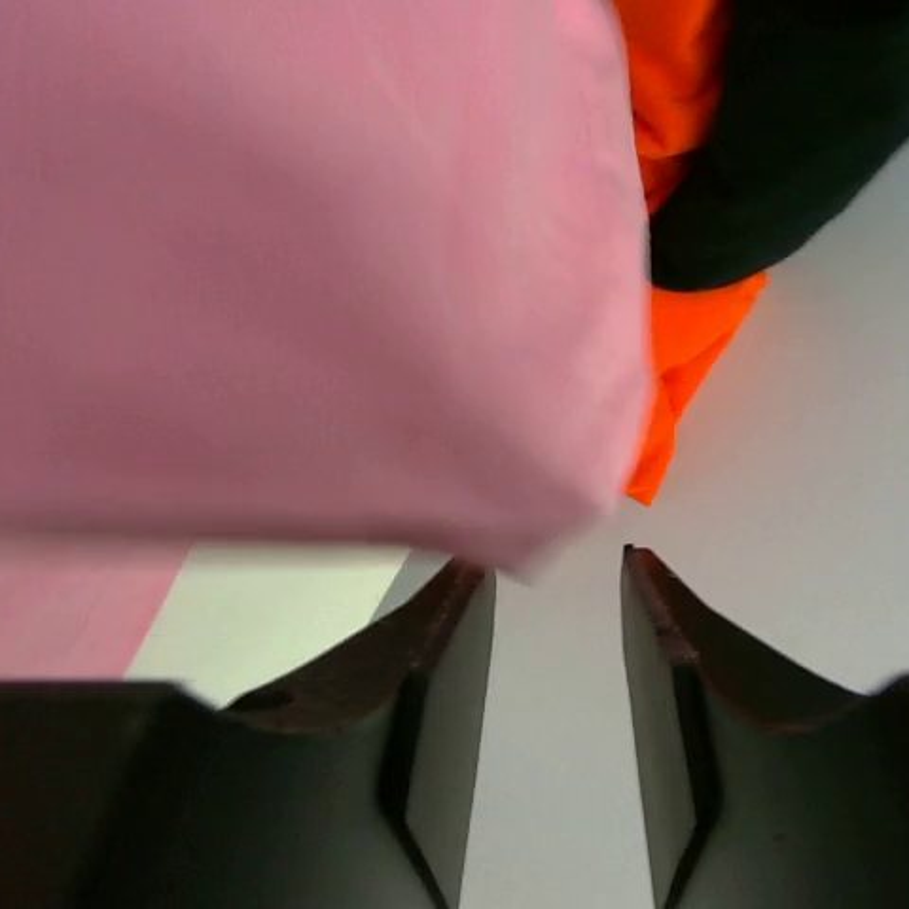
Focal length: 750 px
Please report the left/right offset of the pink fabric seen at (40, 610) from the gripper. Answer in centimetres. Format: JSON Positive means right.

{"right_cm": -14}

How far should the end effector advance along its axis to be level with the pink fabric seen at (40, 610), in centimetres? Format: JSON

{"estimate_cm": 2}

